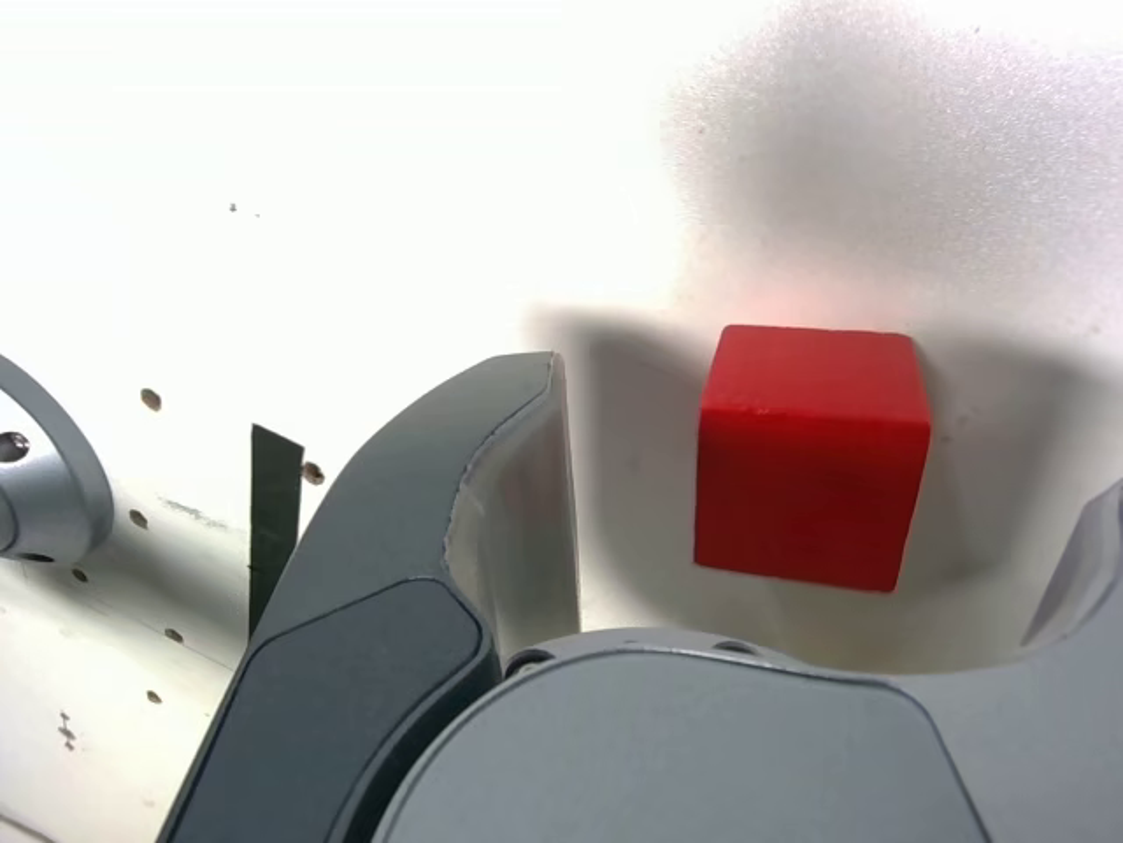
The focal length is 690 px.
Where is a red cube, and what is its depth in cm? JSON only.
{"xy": [811, 453], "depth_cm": 12.3}
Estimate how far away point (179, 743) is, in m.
0.370
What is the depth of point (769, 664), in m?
0.059
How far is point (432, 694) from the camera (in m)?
0.064
